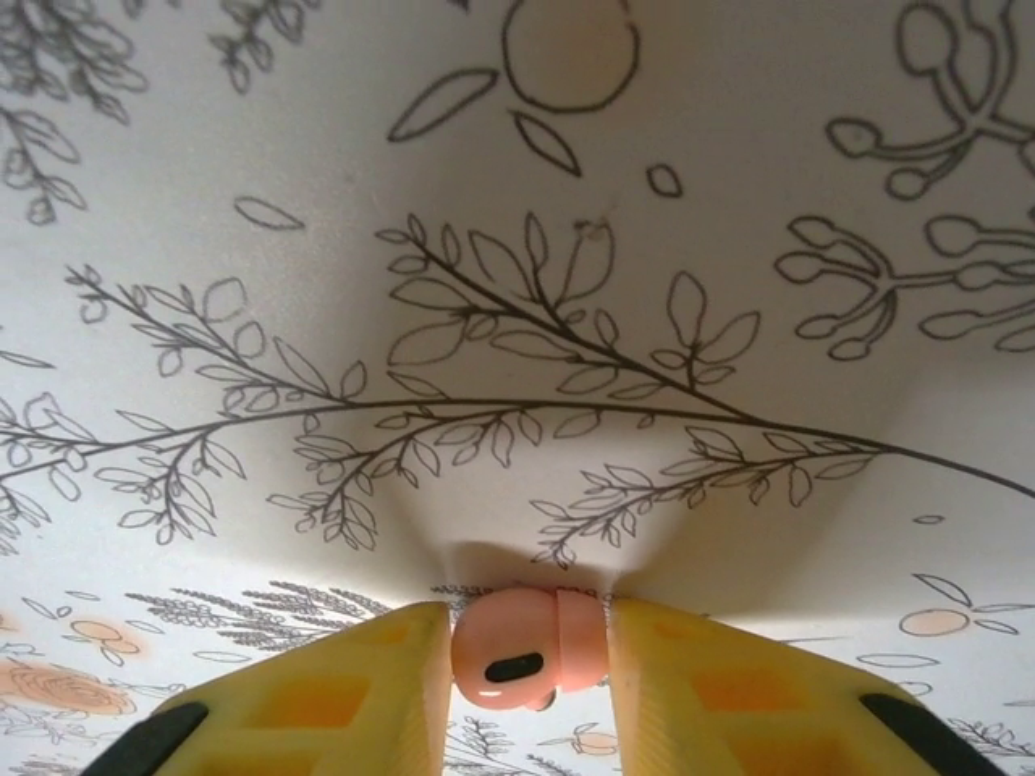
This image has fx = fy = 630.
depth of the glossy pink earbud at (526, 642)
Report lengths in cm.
8.3 cm
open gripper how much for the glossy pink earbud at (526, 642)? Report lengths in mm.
21 mm
